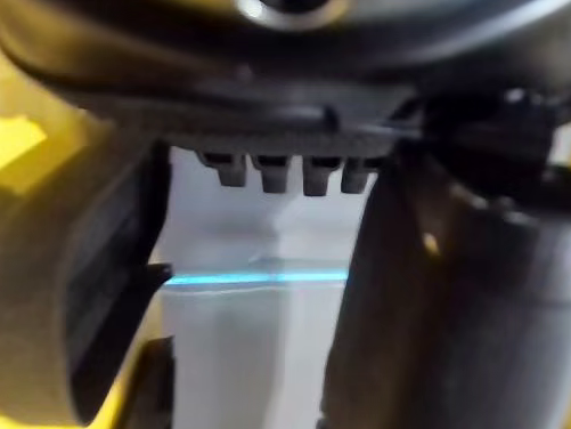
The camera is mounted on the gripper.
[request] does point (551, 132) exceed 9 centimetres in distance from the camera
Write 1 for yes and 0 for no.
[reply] 0
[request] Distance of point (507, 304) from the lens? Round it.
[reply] 4 centimetres
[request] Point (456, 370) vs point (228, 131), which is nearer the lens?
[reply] Point (456, 370)
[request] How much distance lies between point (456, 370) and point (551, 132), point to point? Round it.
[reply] 4 centimetres
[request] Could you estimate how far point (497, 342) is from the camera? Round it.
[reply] 4 centimetres
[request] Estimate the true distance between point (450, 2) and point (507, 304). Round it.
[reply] 4 centimetres
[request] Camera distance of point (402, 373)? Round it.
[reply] 5 centimetres
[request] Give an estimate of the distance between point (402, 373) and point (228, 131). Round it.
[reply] 5 centimetres
